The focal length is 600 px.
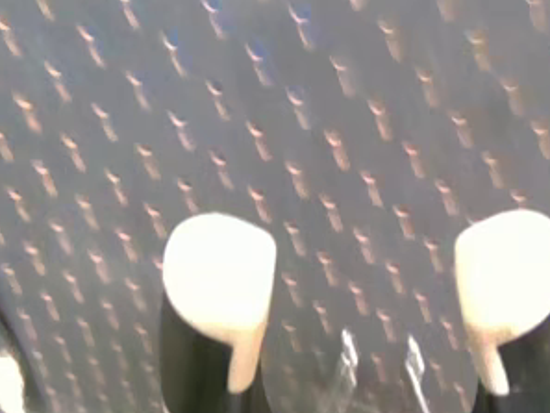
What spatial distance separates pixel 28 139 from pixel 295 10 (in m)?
0.105

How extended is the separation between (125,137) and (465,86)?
0.113m

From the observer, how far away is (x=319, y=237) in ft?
0.722

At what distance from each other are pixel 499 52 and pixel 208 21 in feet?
0.283

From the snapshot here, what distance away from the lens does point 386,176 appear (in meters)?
0.201

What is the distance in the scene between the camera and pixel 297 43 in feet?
0.600

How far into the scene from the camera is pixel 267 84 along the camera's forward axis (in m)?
0.192

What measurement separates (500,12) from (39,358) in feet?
0.808

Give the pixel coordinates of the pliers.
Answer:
(519, 408)

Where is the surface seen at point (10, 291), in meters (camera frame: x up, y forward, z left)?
(-0.036, 0.267, 0.109)

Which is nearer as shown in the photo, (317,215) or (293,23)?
(293,23)

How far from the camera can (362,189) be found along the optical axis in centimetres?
20.5

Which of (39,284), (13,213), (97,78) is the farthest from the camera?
(39,284)

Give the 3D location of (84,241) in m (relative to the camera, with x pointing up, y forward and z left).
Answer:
(-0.014, 0.243, 0.072)

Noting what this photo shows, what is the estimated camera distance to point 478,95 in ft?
0.589

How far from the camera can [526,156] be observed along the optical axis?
0.187 meters

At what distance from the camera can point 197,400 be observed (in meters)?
0.077
